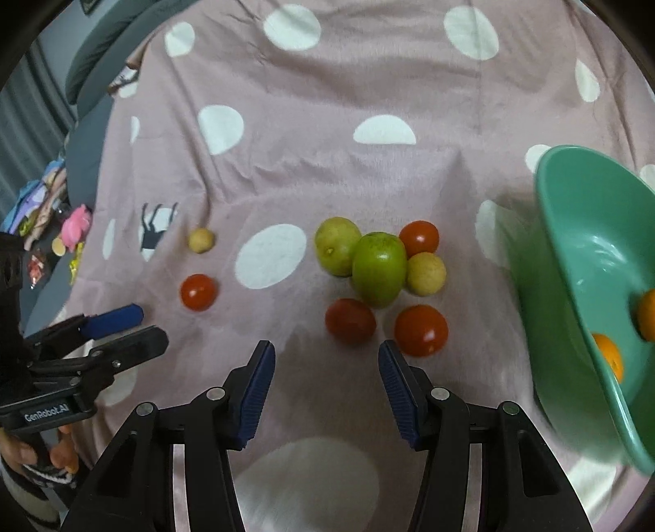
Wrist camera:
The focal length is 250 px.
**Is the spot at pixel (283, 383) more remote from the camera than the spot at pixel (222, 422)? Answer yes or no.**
yes

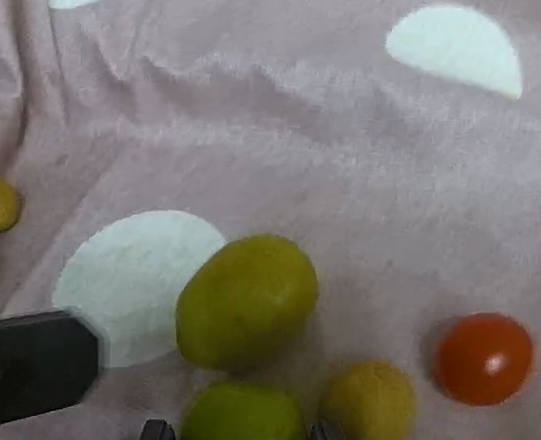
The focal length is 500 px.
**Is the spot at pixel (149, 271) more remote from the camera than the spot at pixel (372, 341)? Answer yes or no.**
yes

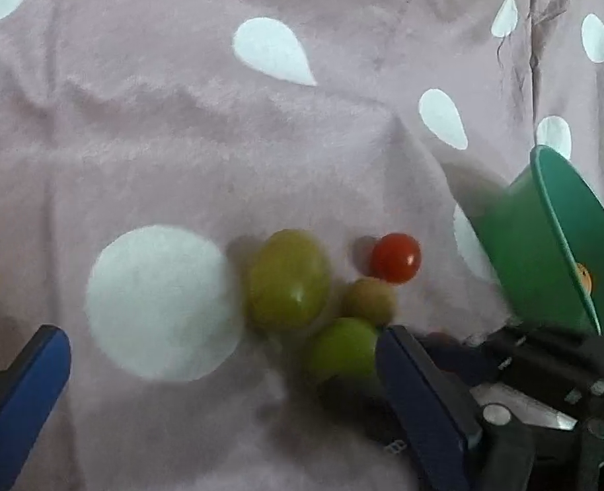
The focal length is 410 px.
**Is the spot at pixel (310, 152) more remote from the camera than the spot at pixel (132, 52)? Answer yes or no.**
yes

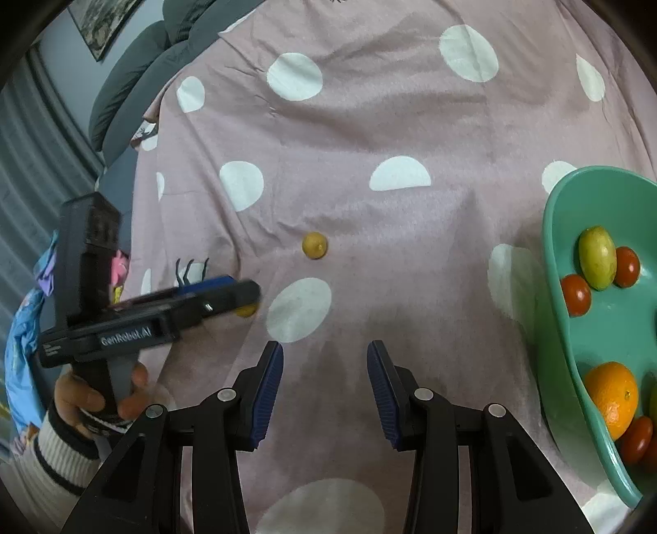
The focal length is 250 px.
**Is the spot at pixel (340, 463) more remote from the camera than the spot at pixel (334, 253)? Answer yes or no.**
no

